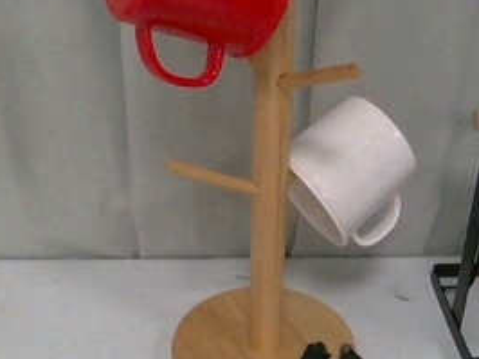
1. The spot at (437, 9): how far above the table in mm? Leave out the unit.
222
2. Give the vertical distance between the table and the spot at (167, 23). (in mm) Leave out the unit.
253
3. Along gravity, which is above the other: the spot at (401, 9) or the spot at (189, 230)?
spot at (401, 9)
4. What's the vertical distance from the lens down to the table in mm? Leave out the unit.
364
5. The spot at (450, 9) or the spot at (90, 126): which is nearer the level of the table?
spot at (90, 126)
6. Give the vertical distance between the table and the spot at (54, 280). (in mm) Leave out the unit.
0
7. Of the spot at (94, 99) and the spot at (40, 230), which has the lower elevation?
spot at (40, 230)
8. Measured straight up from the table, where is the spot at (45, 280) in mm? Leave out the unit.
0
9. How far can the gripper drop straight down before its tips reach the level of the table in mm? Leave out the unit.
291
